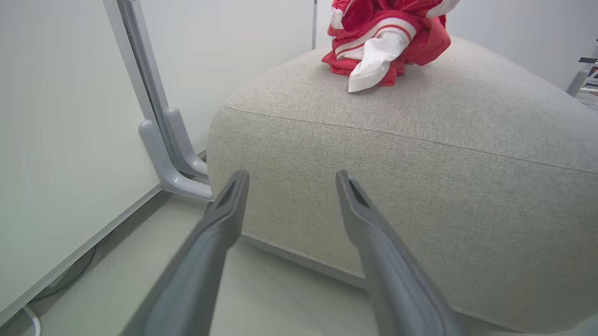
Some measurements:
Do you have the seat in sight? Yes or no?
Yes.

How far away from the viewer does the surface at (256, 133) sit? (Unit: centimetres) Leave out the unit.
30.1

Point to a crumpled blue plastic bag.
No crumpled blue plastic bag in this image.

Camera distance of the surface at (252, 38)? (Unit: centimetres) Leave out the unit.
82.7

